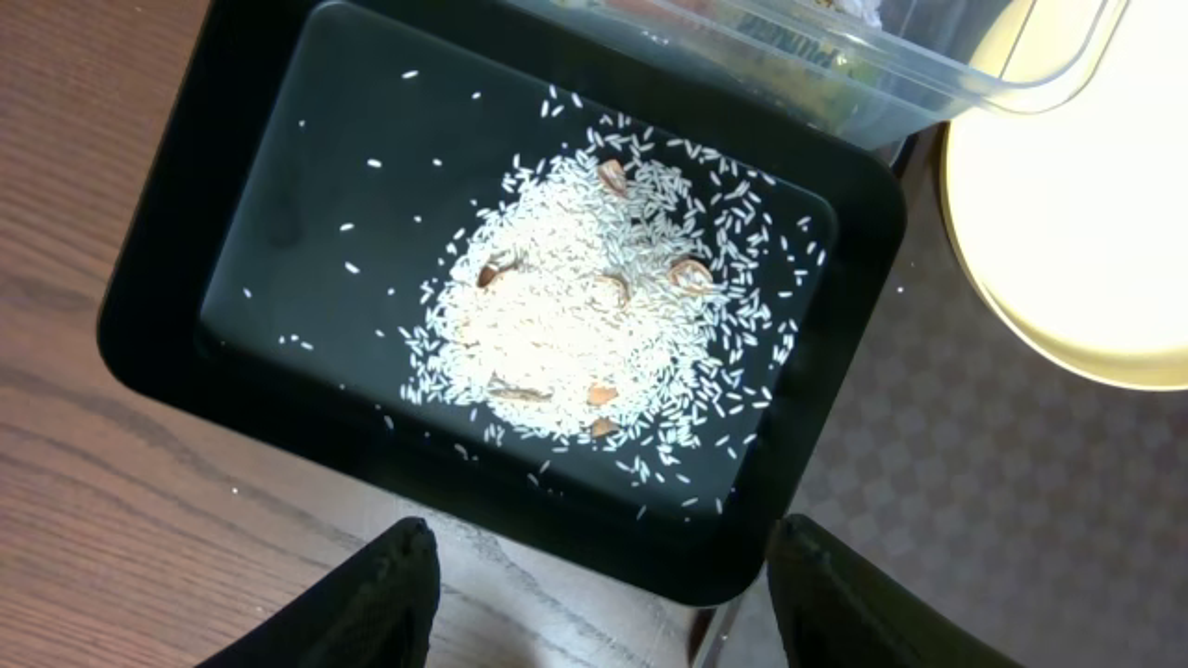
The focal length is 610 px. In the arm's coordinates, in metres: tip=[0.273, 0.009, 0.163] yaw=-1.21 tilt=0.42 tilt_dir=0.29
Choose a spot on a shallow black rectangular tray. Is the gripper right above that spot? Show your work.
Shallow black rectangular tray: pixel (253, 182)
Going straight down, the gripper lands at: (584, 398)
Gap right in the image: about -0.144 m
Gap up in the image: about 0.094 m
Image right, in the arm's axes = (cos(yaw), sin(yaw)) = (cos(-1.21), sin(-1.21)) = (0.353, -0.936)
Image up, in the arm's axes = (-sin(yaw), cos(yaw)) = (0.936, 0.353)
Move = gap right * image right + gap up * image up = -0.144 * (0.353, -0.936) + 0.094 * (0.936, 0.353) = (0.037, 0.168) m
Goal = tip + move = (0.273, 0.009) + (0.037, 0.168) = (0.310, 0.177) m
Length of the move = sqrt(0.037^2 + 0.168^2) = 0.172 m
Lined up (within 0.02 m)? 0.172 >= 0.02, so no
